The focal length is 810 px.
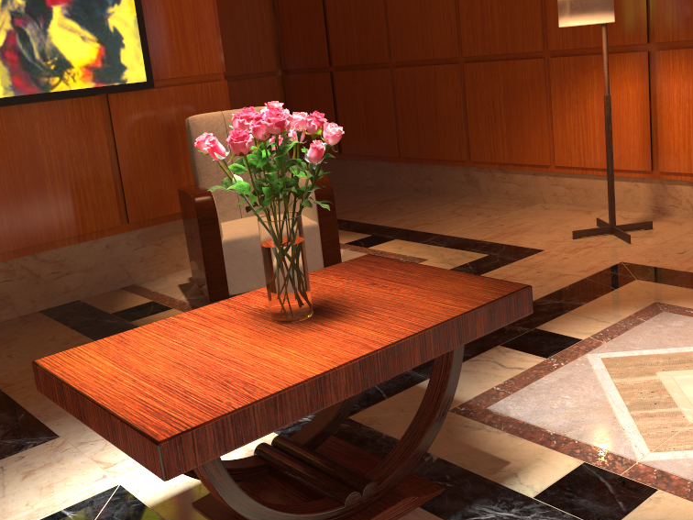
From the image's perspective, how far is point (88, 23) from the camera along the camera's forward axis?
14.5 ft

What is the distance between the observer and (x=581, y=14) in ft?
13.8

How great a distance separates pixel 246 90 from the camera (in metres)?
7.67

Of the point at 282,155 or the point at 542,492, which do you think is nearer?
the point at 282,155

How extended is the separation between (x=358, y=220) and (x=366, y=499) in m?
3.88

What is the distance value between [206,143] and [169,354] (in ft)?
1.79

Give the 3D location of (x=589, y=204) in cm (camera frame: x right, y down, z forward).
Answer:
(169, -39, 554)

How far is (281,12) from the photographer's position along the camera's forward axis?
7.66 metres

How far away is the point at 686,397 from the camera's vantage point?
269cm

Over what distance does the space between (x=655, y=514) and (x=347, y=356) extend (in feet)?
3.00

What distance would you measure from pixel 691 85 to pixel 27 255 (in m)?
3.92

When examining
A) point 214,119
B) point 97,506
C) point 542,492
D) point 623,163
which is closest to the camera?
point 542,492

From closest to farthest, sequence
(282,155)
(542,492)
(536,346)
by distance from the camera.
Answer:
1. (282,155)
2. (542,492)
3. (536,346)

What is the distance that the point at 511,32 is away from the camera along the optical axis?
5631 millimetres

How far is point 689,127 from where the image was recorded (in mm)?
4781

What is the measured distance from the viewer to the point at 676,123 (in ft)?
15.9

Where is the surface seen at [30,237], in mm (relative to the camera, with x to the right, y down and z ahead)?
(-1696, -122, 4464)

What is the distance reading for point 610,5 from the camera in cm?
423

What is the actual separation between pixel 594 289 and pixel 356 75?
12.5 ft

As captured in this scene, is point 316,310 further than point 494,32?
No

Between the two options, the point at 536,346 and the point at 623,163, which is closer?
the point at 536,346

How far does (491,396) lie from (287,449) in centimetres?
81

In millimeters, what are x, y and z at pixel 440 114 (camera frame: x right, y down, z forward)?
(746, -1157, 6373)
